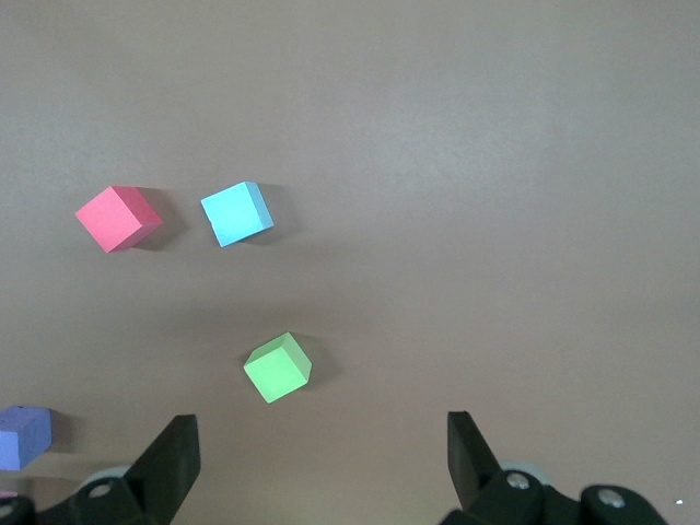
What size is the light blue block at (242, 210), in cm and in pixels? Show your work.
Real span ≈ 6.8 cm
Endpoints: (211, 224), (263, 201)
Apparent span = √((263 - 211)² + (224 - 201)²) = 57 px
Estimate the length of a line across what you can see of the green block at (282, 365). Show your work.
Real span ≈ 7.5 cm
Endpoints: (253, 382), (303, 353)
Apparent span = √((303 - 253)² + (382 - 353)²) = 58 px
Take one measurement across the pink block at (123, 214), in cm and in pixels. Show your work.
Real span ≈ 7.8 cm
Endpoints: (94, 237), (144, 198)
Apparent span = √((144 - 94)² + (237 - 198)²) = 63 px
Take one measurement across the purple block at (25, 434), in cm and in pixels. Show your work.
Real span ≈ 7.8 cm
Endpoints: (25, 407), (25, 465)
Apparent span = 465 - 407 = 58 px
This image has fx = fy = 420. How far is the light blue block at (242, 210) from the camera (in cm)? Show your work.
Distance = focal length × real span / apparent span = 420 × 6.8 / 57 = 50.1 cm
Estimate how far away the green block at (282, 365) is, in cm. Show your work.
Distance = focal length × real span / apparent span = 420 × 7.5 / 58 = 54.3 cm
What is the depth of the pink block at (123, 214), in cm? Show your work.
Distance = focal length × real span / apparent span = 420 × 7.8 / 63 = 52.0 cm
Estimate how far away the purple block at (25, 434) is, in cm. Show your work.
Distance = focal length × real span / apparent span = 420 × 7.8 / 58 = 56.5 cm
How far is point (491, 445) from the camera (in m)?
0.611
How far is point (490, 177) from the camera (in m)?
0.547
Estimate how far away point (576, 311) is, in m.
0.575
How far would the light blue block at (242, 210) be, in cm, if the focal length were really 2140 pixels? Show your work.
Distance = focal length × real span / apparent span = 2140 × 6.8 / 57 = 255.3 cm
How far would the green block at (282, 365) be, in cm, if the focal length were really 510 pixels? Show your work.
Distance = focal length × real span / apparent span = 510 × 7.5 / 58 = 65.9 cm
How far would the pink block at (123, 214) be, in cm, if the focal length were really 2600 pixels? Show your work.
Distance = focal length × real span / apparent span = 2600 × 7.8 / 63 = 321.9 cm
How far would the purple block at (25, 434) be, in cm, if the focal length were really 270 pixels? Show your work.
Distance = focal length × real span / apparent span = 270 × 7.8 / 58 = 36.3 cm
